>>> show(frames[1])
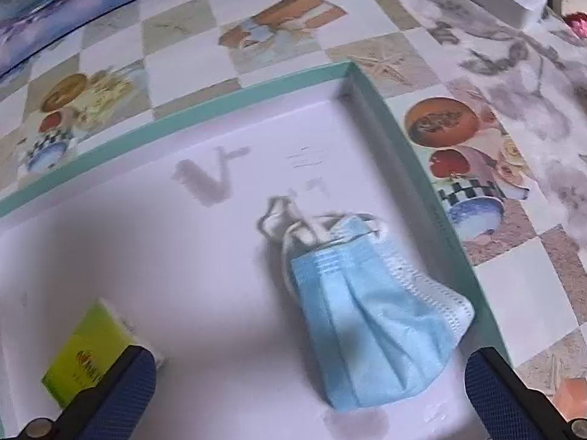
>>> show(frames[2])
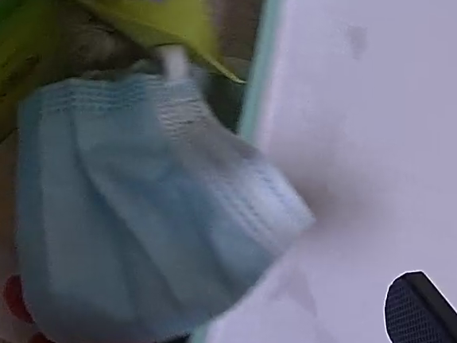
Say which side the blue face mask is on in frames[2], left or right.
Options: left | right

left

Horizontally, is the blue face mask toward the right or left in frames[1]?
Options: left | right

right

